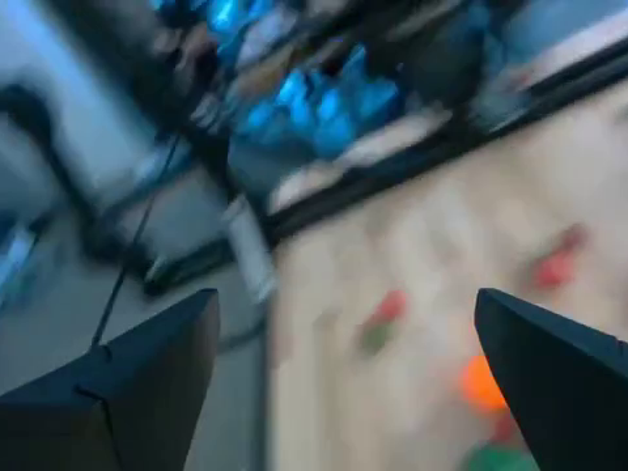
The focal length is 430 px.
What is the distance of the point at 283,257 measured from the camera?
696mm

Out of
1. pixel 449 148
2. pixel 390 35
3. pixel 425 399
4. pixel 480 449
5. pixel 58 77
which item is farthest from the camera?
pixel 58 77

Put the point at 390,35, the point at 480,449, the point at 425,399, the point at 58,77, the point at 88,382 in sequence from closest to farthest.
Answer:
the point at 88,382
the point at 390,35
the point at 480,449
the point at 425,399
the point at 58,77

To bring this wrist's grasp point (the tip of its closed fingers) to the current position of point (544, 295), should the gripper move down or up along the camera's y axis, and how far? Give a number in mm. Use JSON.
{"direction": "down", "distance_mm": 42}

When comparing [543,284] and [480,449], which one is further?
[543,284]

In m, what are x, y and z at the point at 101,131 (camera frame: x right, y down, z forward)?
(-1.646, -0.806, 3.311)

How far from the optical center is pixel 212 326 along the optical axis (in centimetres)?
9.2

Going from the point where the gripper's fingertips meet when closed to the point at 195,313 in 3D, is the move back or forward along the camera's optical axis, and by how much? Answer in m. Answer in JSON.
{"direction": "back", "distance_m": 0.021}

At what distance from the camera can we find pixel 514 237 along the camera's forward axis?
49.2cm

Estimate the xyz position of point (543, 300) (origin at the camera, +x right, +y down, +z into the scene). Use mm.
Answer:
(230, 65, 421)

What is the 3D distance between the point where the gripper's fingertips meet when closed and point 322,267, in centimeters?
51.8

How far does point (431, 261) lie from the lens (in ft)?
1.738

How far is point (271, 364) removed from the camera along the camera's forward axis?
0.542m

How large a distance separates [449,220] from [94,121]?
11.150 feet

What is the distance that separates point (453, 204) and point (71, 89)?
11.151 feet

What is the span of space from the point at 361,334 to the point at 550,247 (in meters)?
0.230

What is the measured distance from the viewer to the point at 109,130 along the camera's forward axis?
3.329 metres

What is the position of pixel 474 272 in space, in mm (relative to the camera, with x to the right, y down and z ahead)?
(184, 43, 486)

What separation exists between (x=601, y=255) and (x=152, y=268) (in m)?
0.696

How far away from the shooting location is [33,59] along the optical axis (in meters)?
2.960

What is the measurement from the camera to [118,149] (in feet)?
11.130

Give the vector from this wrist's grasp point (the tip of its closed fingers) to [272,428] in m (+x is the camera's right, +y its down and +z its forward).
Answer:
(-0.058, 0.196, 0.365)

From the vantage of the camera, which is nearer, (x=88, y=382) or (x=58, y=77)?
(x=88, y=382)

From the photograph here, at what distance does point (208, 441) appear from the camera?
508mm

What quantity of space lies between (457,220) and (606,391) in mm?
510
